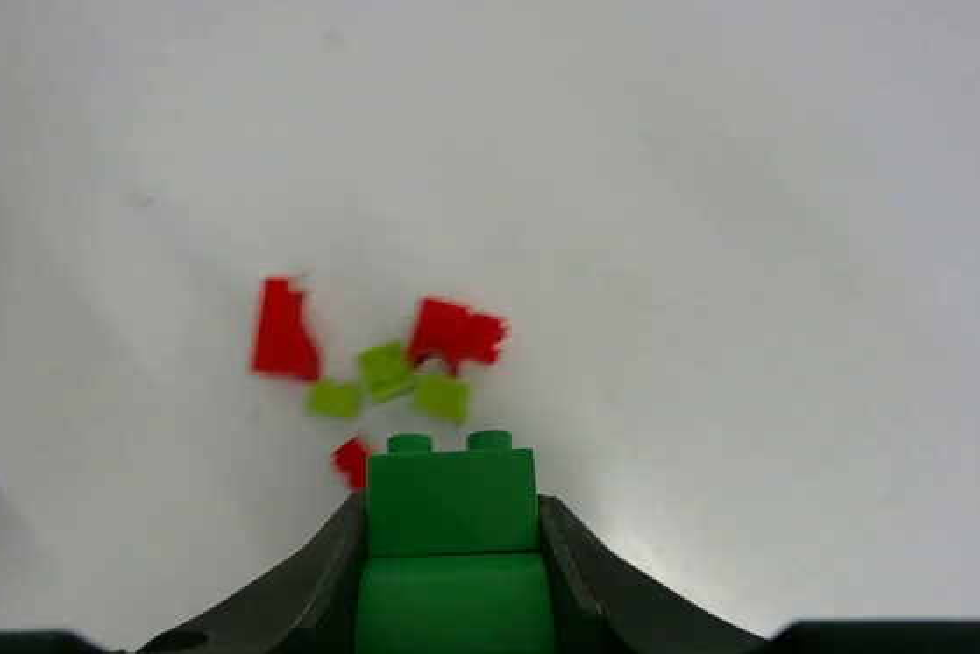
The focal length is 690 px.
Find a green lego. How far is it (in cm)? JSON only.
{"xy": [388, 372], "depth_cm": 22.0}
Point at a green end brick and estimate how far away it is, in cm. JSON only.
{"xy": [333, 398], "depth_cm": 22.5}
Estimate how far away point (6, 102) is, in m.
0.258
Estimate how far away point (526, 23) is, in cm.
24.6
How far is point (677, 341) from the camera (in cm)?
22.5
